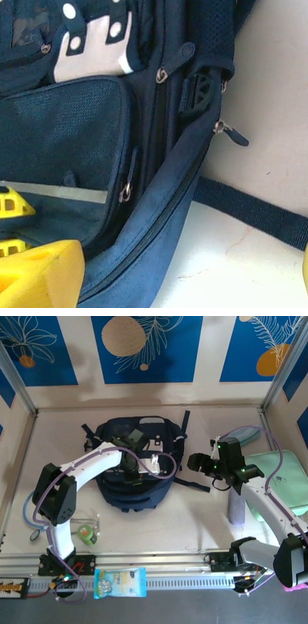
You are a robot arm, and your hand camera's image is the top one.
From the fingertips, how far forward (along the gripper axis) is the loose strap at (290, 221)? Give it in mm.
111 millimeters.
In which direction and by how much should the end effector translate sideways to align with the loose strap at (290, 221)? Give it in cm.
Right: 7.4 centimeters.
